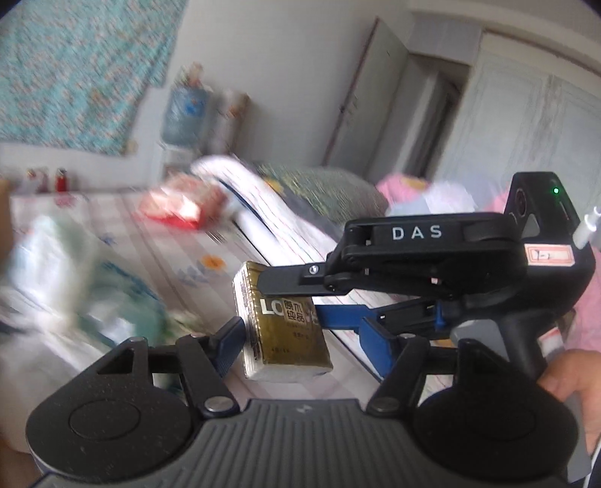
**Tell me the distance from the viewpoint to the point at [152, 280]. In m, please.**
About 0.350 m.

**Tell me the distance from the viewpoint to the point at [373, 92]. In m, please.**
About 2.649 m.

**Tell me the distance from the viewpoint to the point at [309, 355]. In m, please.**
About 0.143 m.

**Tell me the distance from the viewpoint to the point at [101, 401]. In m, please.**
About 0.049 m.

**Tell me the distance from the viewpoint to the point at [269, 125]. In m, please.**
About 2.203 m.

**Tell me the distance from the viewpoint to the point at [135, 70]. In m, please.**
About 1.364 m.

